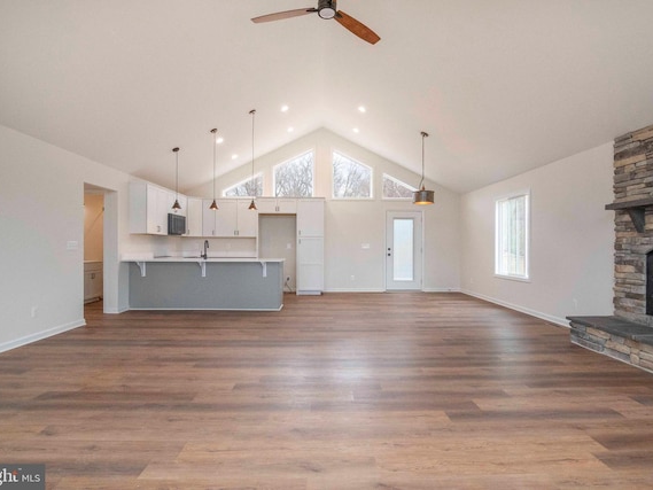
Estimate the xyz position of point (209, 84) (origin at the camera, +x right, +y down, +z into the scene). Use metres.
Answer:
(-1.60, -2.20, 4.76)

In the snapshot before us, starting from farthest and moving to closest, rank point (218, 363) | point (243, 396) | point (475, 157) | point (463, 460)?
1. point (475, 157)
2. point (218, 363)
3. point (243, 396)
4. point (463, 460)

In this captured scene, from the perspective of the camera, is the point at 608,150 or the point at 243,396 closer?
the point at 243,396

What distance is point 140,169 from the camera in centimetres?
635

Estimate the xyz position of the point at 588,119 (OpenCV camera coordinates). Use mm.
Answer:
(3111, -1486, 4035)

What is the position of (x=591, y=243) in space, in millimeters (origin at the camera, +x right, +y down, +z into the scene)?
(3528, -16, 4515)

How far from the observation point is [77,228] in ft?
16.3

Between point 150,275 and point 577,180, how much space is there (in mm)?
6956

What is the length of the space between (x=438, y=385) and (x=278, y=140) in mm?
6780

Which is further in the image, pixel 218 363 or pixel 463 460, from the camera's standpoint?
pixel 218 363

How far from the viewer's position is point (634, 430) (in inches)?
82.9

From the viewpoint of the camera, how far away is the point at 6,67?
3.15 metres

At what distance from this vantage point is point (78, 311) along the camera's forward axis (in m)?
5.03

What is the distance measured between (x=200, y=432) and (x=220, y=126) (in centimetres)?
527

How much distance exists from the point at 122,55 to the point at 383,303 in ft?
18.7

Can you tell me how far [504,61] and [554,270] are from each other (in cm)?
320

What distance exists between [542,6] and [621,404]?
3.27 meters

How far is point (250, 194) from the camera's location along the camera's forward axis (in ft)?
28.9

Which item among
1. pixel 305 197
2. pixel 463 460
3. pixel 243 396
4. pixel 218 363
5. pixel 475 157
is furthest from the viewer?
pixel 305 197

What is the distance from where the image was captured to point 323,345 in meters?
3.98

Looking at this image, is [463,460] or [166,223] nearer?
[463,460]

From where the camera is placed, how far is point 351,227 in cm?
879

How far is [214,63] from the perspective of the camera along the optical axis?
4.39 m
